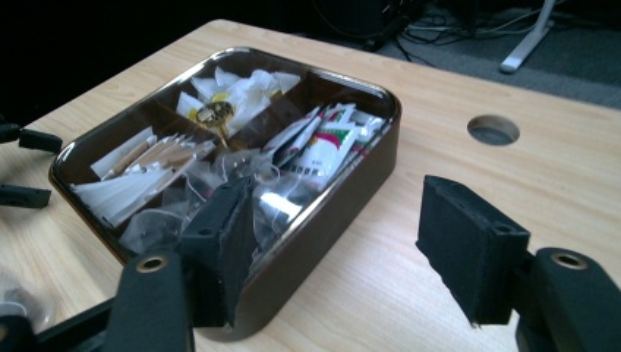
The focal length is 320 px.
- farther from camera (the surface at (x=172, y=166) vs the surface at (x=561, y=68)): surface at (x=561, y=68)
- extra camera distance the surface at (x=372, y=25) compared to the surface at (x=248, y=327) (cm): 134.5
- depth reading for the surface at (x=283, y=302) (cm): 24.0
